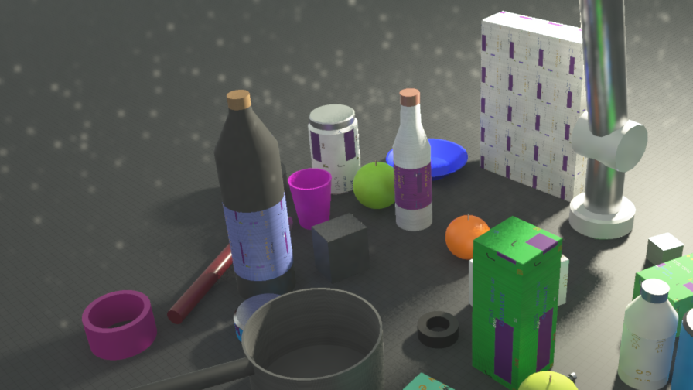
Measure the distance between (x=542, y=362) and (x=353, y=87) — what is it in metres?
0.988

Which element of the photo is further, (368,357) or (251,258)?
(251,258)

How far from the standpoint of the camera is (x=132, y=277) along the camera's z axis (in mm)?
1270

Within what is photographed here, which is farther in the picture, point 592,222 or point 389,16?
point 389,16

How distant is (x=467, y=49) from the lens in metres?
2.015

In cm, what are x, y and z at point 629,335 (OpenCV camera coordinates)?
(33.5, 16.6, 96.4)

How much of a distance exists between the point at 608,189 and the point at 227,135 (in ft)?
1.915

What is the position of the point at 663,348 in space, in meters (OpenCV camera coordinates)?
(0.370, 0.179, 0.951)

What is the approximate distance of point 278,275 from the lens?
117.4 cm

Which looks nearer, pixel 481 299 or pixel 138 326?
pixel 481 299

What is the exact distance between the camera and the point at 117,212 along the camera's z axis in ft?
4.749

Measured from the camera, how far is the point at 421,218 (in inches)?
51.81

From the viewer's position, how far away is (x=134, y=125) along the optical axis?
1.764m

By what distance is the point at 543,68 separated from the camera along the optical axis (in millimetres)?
1297

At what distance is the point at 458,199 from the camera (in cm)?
140.1

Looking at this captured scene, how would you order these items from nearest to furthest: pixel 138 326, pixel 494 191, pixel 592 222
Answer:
pixel 138 326
pixel 592 222
pixel 494 191

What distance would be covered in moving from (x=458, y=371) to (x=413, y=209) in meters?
0.336

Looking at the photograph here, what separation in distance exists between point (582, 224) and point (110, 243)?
768 mm

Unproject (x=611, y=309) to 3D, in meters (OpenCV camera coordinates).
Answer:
(0.364, 0.158, 1.119)

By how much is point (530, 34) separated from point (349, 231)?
1.416 ft

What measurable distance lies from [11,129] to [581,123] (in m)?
1.233

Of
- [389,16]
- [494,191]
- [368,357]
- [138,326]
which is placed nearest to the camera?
[368,357]

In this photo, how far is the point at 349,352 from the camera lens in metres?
1.077
